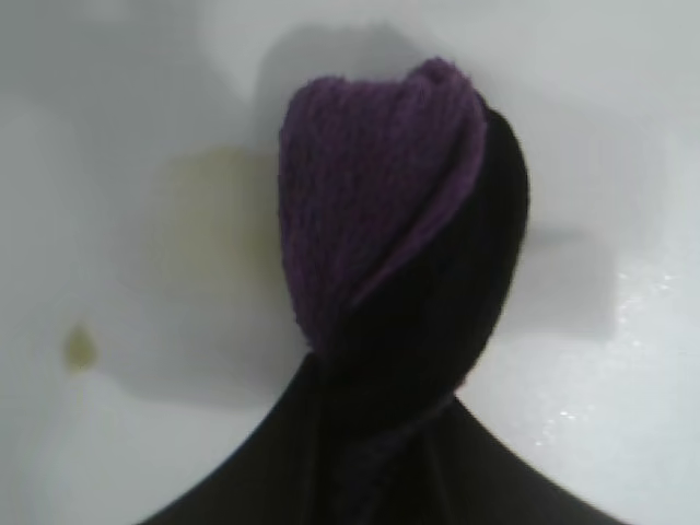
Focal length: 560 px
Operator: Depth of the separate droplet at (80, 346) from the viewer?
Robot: 14.0 cm
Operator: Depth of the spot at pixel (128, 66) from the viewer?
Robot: 12.4 cm
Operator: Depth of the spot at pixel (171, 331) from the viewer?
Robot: 13.8 cm
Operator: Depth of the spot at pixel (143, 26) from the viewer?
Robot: 12.2 cm
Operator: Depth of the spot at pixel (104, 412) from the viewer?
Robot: 14.4 cm
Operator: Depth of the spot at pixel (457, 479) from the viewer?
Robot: 7.2 cm
